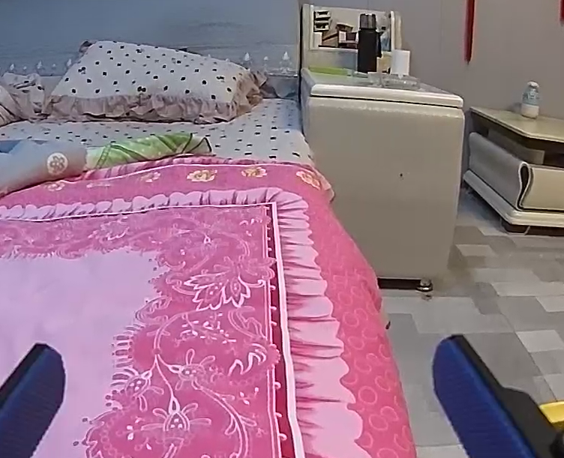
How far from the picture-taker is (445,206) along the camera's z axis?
1.298m

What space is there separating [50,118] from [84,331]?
1469mm

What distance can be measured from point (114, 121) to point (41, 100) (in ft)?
1.171

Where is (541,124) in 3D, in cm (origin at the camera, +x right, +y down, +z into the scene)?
(128.8, -50.3, 197.3)

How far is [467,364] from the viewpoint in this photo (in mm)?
98

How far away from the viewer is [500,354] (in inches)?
43.66

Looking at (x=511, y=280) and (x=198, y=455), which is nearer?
(x=198, y=455)

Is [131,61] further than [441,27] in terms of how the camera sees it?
No

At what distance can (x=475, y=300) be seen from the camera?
1371 millimetres

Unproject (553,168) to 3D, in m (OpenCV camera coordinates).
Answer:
(1.182, -0.252, 1.737)

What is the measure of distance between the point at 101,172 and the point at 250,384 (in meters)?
0.624

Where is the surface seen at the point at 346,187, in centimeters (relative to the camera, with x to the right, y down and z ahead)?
(18.2, -11.4, 128.2)

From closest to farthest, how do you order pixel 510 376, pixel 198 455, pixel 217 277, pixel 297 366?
pixel 198 455, pixel 297 366, pixel 217 277, pixel 510 376

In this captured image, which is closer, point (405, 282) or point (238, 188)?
point (238, 188)

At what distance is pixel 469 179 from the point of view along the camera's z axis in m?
2.324

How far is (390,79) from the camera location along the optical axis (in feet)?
4.614

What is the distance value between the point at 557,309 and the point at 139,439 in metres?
1.458

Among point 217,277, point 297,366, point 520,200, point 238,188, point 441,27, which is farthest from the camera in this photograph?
point 441,27

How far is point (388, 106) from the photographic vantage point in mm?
1214

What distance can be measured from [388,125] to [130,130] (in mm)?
821

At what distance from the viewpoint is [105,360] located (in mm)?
313

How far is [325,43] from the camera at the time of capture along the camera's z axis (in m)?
1.990

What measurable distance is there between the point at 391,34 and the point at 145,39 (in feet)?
3.665
